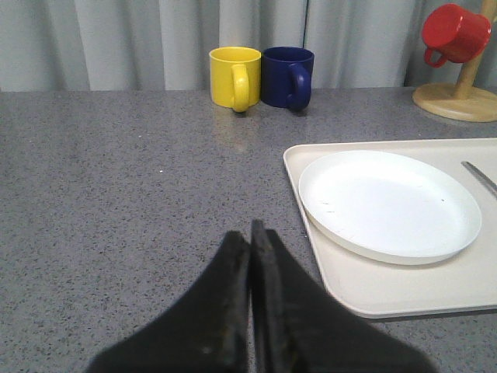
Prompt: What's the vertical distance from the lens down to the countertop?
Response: The camera is at 26.4 centimeters.

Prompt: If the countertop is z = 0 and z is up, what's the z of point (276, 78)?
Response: Its height is 5.0 centimeters.

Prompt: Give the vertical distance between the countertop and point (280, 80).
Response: It's 4.8 centimeters up.

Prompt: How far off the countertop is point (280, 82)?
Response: It's 4.5 centimeters up.

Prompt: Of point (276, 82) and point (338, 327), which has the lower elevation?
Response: It's point (276, 82).

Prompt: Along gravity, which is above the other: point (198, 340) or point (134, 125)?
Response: It's point (198, 340).

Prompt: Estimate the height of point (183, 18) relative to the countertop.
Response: Its height is 12.5 centimeters.

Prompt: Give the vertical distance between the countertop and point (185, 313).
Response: Its height is 20.2 centimeters.

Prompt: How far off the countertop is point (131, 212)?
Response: It's 0.0 centimeters up.

